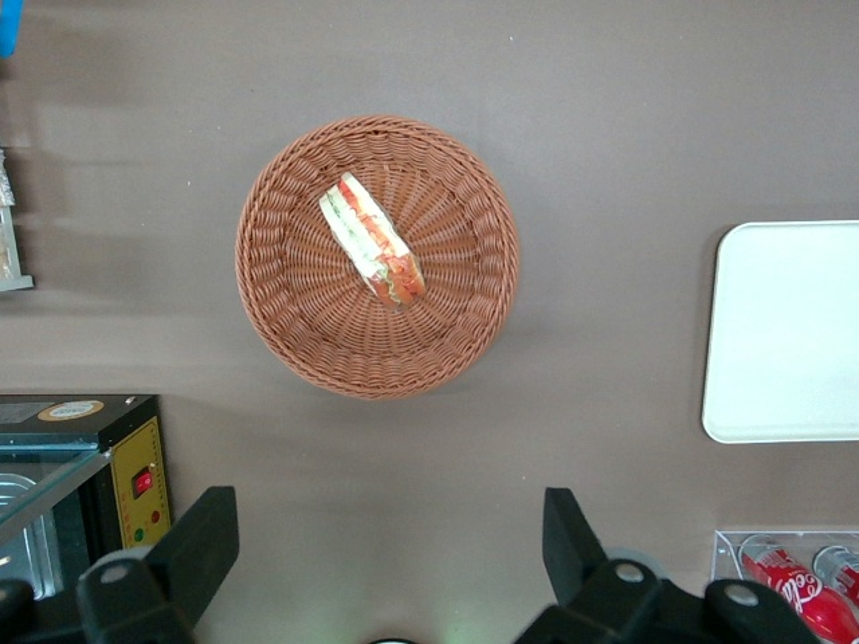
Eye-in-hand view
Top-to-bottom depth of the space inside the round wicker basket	0.044 m
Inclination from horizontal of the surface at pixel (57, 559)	8°
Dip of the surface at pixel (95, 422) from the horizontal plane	89°
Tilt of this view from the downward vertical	11°
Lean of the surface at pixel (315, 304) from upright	88°
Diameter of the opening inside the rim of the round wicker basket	0.274 m
